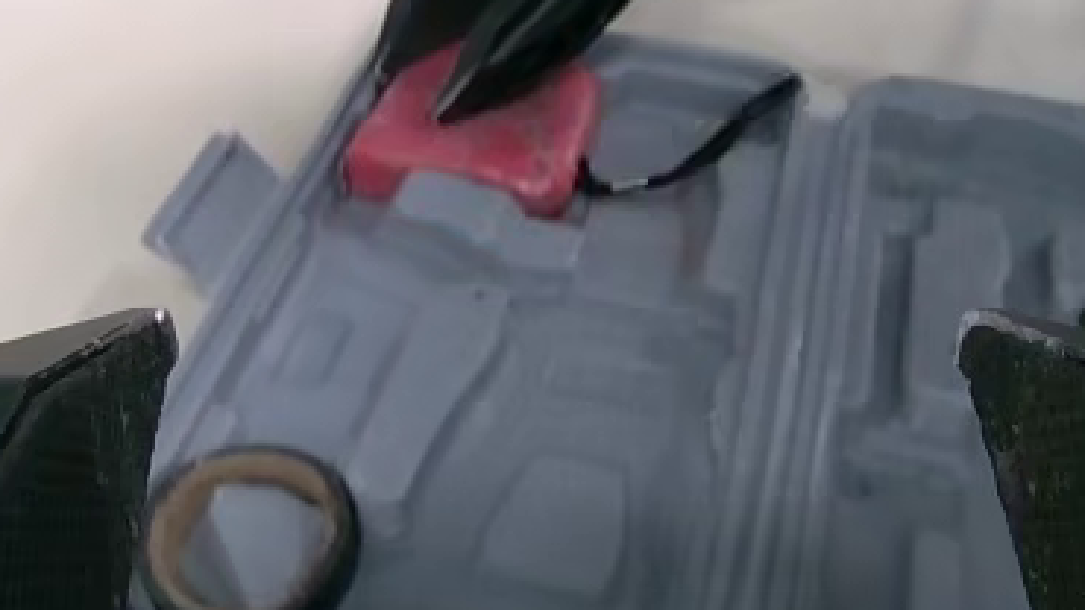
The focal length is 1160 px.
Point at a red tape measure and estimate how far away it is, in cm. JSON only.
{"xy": [461, 139], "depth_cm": 29.6}
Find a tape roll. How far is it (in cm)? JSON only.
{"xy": [250, 544], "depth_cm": 22.7}
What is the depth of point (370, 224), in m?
0.29
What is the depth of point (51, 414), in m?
0.07
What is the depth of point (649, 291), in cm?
27.0
